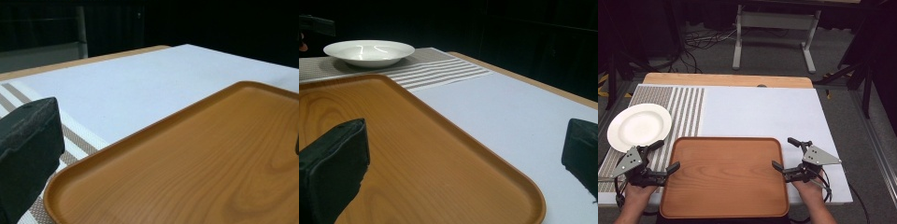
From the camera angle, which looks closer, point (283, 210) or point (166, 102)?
point (283, 210)

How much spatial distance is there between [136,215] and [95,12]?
1680 mm

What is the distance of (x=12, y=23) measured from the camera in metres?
1.46

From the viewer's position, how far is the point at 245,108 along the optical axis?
1.112 feet

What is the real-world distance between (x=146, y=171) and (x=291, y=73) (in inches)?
18.78

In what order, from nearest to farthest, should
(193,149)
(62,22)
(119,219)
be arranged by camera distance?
(119,219)
(193,149)
(62,22)

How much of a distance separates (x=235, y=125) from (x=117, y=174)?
0.540ft

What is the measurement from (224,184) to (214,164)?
0.03 meters

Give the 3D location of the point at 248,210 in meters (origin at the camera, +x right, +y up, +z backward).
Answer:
(0.077, -0.077, -0.180)

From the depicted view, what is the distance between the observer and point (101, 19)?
5.413ft

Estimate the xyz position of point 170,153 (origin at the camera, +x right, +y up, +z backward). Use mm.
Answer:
(22, -42, -239)

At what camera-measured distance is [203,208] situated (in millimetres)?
180

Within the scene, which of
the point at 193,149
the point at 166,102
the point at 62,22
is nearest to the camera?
the point at 193,149

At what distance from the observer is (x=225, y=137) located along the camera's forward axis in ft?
0.88

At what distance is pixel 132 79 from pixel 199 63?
0.656ft

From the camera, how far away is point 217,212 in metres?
0.18

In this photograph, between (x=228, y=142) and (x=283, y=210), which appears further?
(x=228, y=142)

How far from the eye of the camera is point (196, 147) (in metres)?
0.25

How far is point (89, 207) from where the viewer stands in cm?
17.8

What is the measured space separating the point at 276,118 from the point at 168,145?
0.17 meters

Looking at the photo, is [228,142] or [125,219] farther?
[228,142]

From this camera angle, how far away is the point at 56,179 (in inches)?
7.39

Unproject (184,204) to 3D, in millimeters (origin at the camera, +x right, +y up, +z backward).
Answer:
(27, -72, -183)
